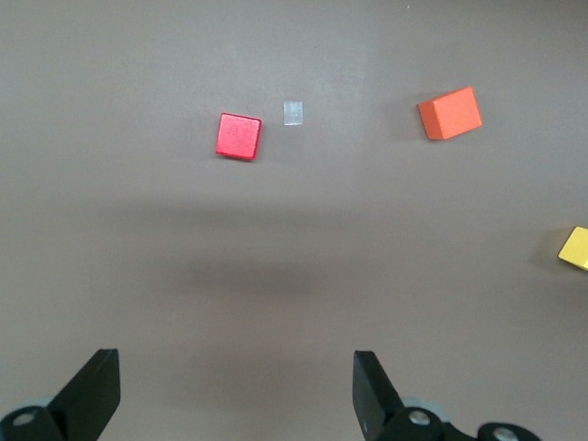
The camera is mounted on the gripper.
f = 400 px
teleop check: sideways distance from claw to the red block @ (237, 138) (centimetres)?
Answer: Left 2.1 centimeters
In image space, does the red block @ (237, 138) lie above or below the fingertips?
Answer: Above
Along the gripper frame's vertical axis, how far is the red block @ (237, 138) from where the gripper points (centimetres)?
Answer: Up 11.9 centimeters
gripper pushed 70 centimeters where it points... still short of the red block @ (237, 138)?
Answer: No
